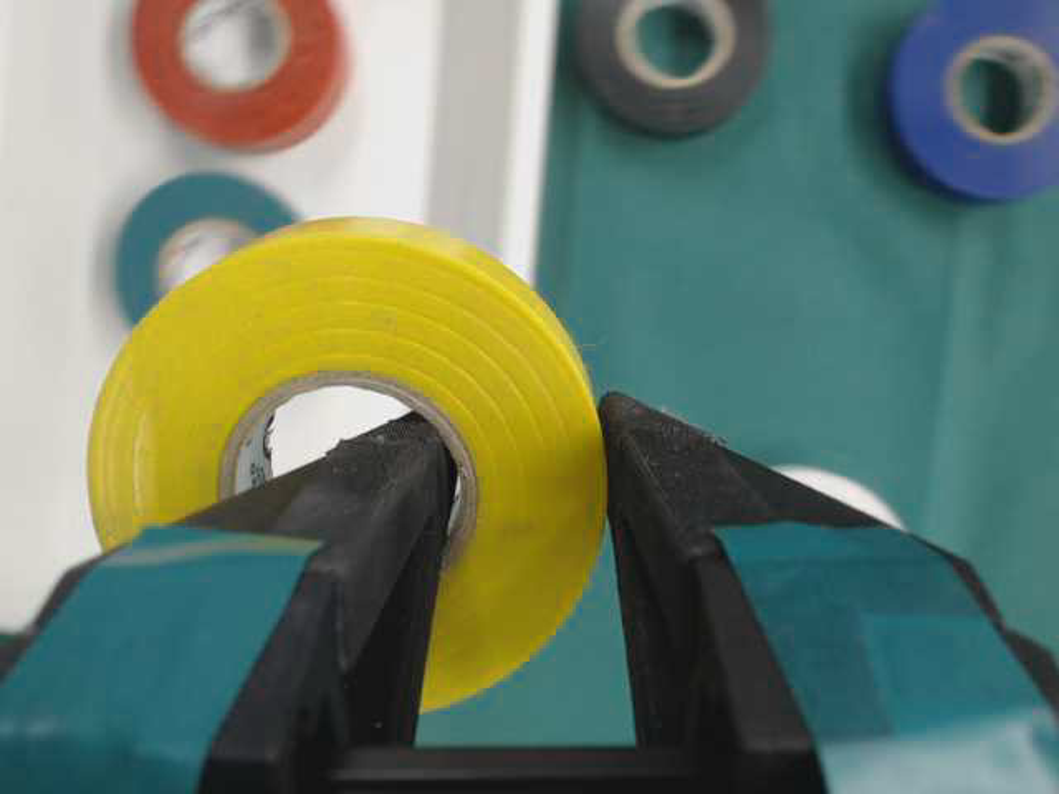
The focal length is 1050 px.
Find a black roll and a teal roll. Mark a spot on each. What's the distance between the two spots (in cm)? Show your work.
Black roll: pixel (659, 103), depth: about 37.2 cm
Teal roll: pixel (189, 199), depth: about 36.9 cm
Gap across the image: about 16.9 cm
Depth gap = 37.2 - 36.9 = 0.3 cm
Straight-line distance = sqrt(gap across the image^2 + depth gap^2) = sqrt(16.9^2 + 0.3^2) = 16.9 cm
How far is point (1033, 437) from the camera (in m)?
0.391
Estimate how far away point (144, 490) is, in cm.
12.0
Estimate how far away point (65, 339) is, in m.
0.391
